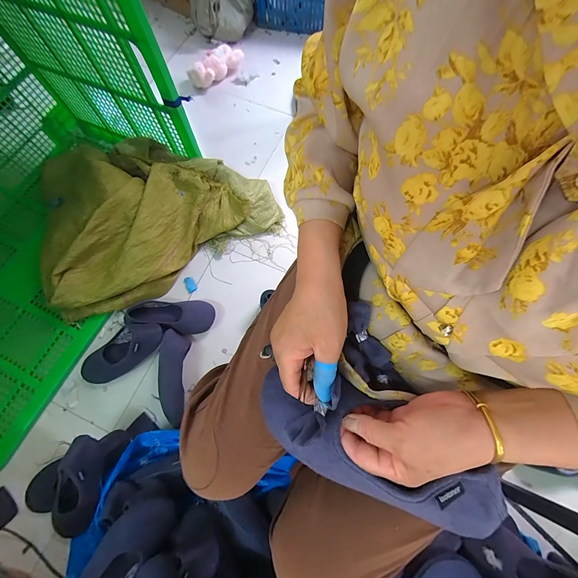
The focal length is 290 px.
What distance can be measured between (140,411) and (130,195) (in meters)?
0.602

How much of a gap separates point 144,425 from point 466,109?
899 millimetres

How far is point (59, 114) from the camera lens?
3.254 ft

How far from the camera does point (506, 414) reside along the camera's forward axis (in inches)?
9.08

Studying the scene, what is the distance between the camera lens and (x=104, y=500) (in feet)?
2.074

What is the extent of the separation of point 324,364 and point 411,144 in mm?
190

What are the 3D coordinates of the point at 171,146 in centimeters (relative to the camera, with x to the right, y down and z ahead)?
(-39.0, -47.1, 94.9)

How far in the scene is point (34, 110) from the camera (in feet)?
3.079

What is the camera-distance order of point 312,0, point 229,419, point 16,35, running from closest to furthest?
point 229,419 → point 16,35 → point 312,0

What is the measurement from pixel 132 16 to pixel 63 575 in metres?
1.274

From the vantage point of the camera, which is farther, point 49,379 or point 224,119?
point 224,119

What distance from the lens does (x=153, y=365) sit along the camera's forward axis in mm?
833

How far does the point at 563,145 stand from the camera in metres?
0.146

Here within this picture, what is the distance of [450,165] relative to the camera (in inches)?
7.03

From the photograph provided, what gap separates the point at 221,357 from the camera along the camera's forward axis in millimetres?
820

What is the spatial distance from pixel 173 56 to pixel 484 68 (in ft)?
5.015

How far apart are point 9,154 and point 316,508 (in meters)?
1.296

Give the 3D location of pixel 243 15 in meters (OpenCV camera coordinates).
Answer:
(-0.197, -1.176, 1.231)

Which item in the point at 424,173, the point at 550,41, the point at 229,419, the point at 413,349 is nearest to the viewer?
the point at 550,41

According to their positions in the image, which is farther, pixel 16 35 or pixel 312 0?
pixel 312 0

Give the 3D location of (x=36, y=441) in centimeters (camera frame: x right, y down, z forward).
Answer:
(-67.1, 40.5, 76.1)

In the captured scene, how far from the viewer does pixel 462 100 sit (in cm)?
16.4

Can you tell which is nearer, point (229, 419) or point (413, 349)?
point (413, 349)
